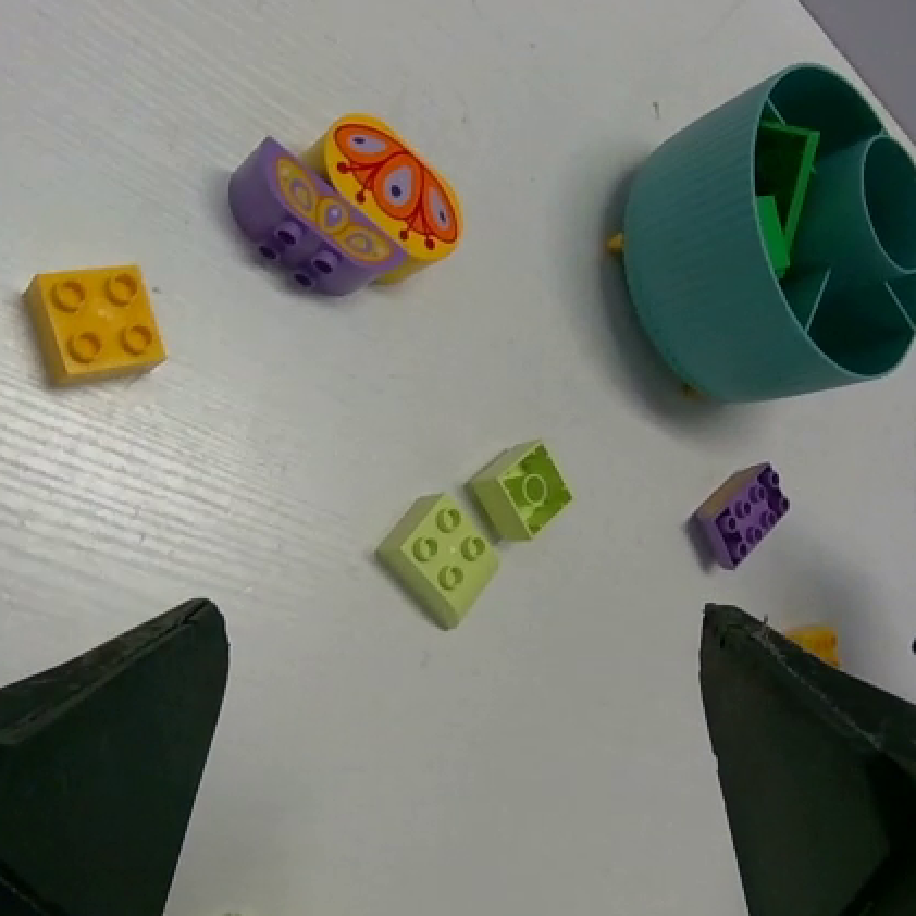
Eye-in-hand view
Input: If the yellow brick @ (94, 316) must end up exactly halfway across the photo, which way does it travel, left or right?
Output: right
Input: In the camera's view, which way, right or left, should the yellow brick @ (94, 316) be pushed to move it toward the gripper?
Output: right
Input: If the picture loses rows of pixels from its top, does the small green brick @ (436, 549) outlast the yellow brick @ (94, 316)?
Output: yes
